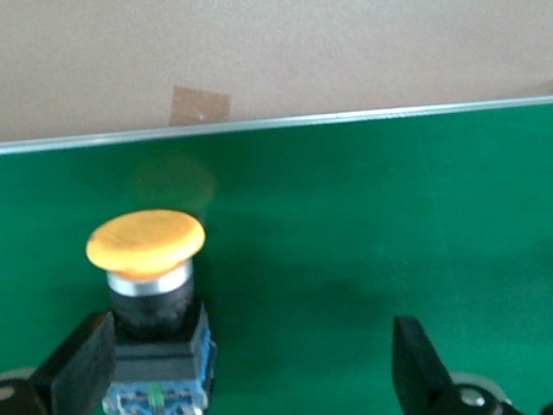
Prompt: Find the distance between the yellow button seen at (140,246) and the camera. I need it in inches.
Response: 6.2

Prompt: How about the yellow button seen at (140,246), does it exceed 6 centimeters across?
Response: No

